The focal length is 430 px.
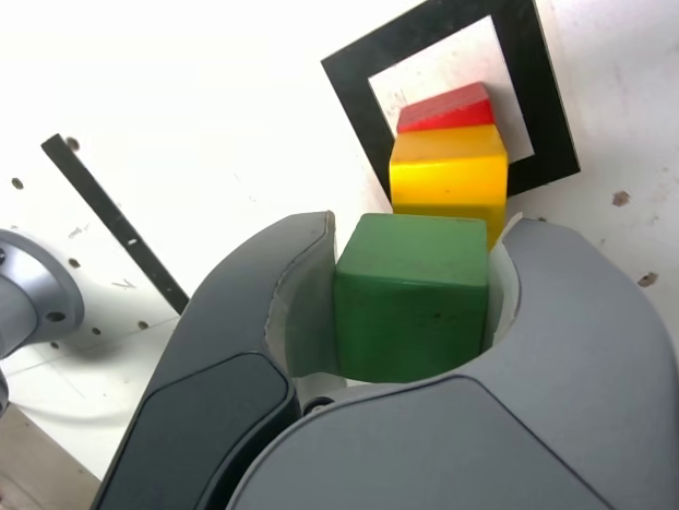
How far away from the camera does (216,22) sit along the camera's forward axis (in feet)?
0.70

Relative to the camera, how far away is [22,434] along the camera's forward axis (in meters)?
2.08

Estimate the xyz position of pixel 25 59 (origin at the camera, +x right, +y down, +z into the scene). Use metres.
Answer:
(-0.182, -0.113, 0.243)

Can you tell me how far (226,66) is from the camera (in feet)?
0.73

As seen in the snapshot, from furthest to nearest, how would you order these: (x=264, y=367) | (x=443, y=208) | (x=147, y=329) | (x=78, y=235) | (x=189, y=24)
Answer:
(x=147, y=329) > (x=78, y=235) > (x=189, y=24) > (x=443, y=208) > (x=264, y=367)

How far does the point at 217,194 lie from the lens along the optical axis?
10.44 inches

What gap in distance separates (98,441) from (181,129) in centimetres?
38.3

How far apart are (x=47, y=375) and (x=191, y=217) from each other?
0.872 feet

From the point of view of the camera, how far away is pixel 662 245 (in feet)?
0.75

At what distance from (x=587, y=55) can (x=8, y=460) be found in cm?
303.3

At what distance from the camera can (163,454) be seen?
6.1cm

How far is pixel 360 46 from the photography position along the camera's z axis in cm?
20.7

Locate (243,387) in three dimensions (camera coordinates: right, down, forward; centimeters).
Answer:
(-1.5, 2.1, 6.8)

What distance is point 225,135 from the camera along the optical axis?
244 mm

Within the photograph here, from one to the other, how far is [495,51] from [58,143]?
0.26 meters

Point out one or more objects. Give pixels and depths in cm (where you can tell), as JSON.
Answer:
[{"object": "green cube", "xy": [413, 296]}, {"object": "red cube", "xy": [447, 108], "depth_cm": 18.1}, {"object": "yellow cube", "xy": [447, 179], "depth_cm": 15.0}]

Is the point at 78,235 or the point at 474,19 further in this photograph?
the point at 78,235

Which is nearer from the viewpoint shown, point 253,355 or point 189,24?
point 253,355
